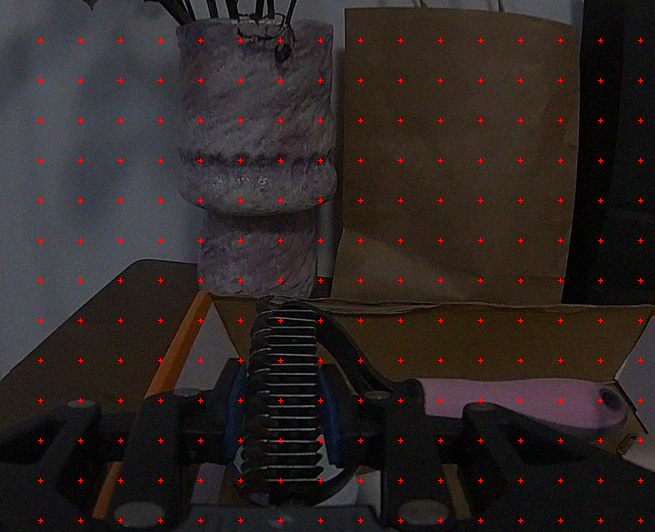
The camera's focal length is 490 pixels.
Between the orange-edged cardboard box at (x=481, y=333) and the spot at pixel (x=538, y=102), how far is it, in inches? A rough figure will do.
8in

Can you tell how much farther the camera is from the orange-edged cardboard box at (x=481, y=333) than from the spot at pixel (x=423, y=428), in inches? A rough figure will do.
9in

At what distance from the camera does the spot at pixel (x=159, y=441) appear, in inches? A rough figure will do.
3in

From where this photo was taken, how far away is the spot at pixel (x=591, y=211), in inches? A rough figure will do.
14in

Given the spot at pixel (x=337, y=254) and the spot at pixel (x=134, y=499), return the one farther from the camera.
the spot at pixel (x=337, y=254)

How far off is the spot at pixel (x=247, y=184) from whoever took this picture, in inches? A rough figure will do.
14in

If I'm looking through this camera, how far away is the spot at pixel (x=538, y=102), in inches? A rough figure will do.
14in

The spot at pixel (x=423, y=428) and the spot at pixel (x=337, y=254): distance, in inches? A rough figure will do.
14in

